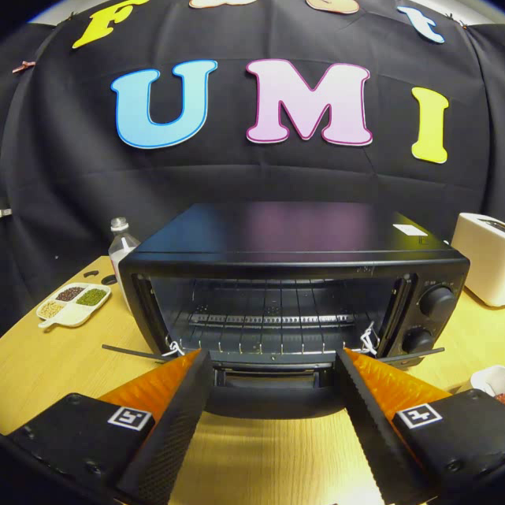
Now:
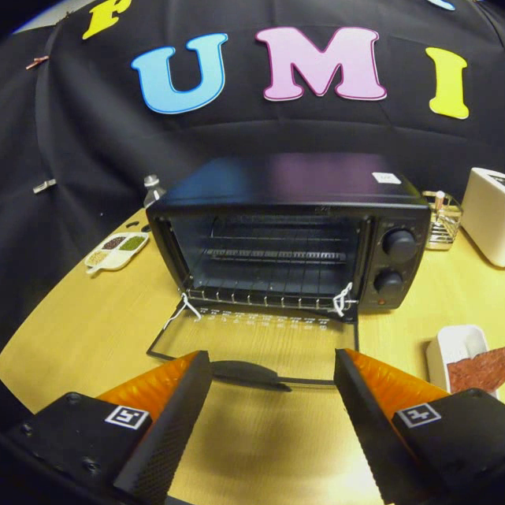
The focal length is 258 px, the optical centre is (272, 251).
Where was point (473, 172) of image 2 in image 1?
[461, 217]
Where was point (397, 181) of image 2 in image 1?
[422, 233]
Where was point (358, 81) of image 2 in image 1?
[345, 124]
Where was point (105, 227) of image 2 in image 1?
[60, 273]
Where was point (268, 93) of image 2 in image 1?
[251, 133]
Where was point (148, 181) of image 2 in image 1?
[116, 225]
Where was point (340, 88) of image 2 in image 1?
[327, 132]
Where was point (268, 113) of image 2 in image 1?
[249, 156]
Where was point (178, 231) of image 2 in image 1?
[158, 292]
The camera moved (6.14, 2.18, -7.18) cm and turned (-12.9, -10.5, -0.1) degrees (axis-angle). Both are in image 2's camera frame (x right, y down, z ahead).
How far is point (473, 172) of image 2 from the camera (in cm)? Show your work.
Match in image 1: (461, 217)
Lens distortion: too large to triangulate
Depth by eye ≈ 43.7 cm
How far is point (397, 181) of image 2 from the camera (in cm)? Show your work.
Match in image 1: (422, 233)
Lens distortion: too large to triangulate
Depth by eye ≈ 28.9 cm
